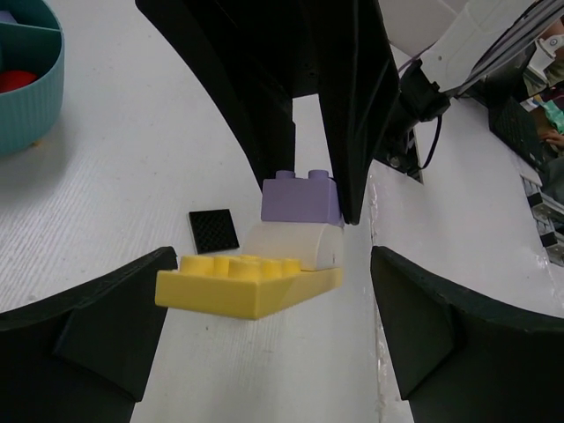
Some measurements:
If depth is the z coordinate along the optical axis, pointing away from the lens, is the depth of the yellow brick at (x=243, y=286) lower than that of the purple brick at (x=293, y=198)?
yes
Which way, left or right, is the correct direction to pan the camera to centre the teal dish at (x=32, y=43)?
left
